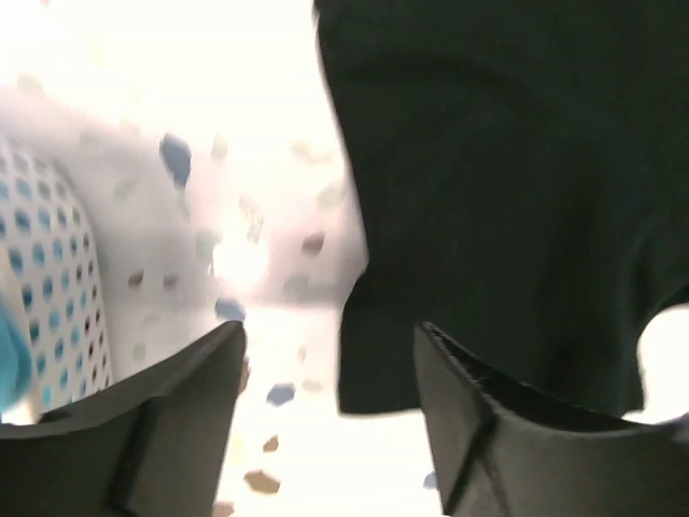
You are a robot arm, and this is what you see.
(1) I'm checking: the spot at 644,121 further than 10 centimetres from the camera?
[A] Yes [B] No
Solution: A
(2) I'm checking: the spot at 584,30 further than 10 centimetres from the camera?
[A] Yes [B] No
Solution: A
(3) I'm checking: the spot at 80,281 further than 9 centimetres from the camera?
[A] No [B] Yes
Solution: B
